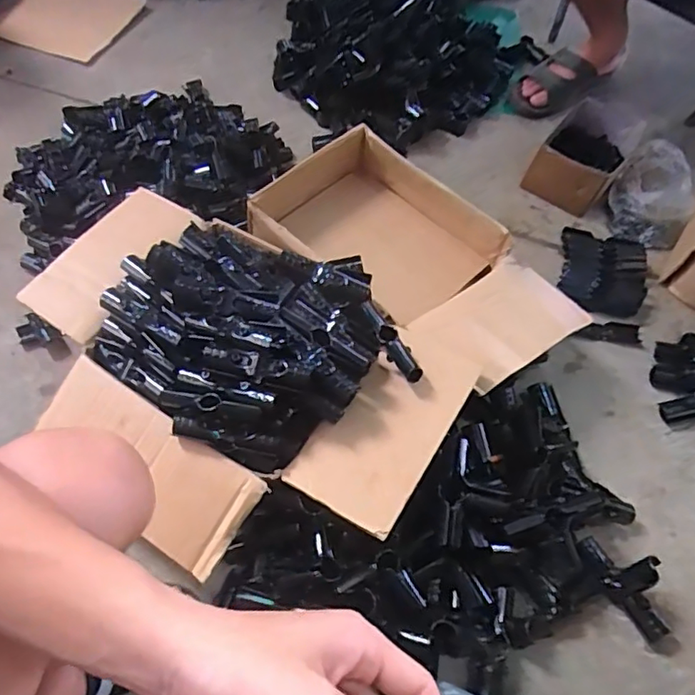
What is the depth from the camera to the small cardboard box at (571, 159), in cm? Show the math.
Edges: (587, 101), (528, 192)
True span parallel to the image plane ≈ 21.0 cm
Span in the image = √((587 − 528)² + (192 − 101)²) = 108 px
Focal length ≈ 570 px
Distance from the camera = focal length × true span / span in the image = 570 × 21.0 / 108 = 110.8 cm
